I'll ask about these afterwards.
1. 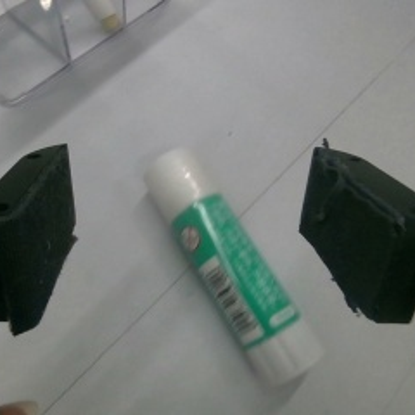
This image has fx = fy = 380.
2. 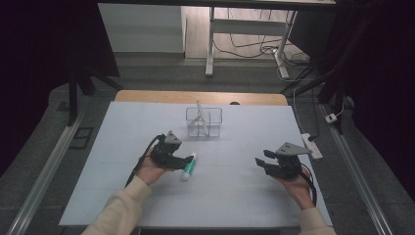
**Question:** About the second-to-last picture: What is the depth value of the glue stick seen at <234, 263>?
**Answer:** approx. 139 millimeters

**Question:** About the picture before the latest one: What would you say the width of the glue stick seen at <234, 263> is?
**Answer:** approx. 25 millimeters

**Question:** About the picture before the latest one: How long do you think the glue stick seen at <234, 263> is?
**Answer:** approx. 97 millimeters

